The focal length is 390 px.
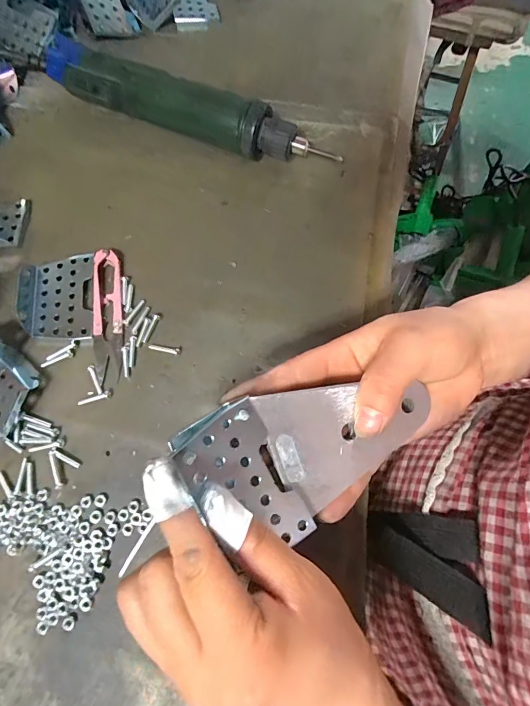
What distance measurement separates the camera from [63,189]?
32.9 centimetres

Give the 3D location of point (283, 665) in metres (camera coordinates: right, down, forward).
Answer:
(0.007, 0.111, 0.137)

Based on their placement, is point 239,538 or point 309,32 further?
point 309,32

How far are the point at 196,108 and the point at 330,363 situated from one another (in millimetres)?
248

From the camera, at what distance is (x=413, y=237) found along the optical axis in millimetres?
943

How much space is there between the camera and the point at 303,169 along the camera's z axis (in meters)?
0.326

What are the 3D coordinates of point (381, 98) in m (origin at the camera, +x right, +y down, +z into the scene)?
(0.107, -0.234, 0.355)

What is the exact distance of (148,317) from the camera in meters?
0.285

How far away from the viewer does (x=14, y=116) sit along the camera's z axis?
352 mm

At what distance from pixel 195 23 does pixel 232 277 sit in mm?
288

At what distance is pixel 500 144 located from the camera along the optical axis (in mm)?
1344

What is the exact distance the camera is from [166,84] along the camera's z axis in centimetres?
31.1

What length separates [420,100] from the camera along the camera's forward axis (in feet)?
3.711

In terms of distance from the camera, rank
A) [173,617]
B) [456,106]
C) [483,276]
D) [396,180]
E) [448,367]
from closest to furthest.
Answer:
1. [173,617]
2. [448,367]
3. [396,180]
4. [483,276]
5. [456,106]

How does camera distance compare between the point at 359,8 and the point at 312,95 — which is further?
the point at 359,8

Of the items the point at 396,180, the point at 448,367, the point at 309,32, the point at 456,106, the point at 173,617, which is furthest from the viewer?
the point at 456,106

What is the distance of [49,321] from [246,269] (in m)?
0.151

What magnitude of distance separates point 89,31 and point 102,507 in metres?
0.444

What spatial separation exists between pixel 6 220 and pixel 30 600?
278 mm

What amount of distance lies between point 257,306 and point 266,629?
0.667ft

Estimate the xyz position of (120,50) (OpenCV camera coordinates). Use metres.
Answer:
(-0.140, -0.293, 0.373)

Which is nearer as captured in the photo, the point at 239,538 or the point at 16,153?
the point at 239,538

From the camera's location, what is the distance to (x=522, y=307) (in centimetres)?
24.4
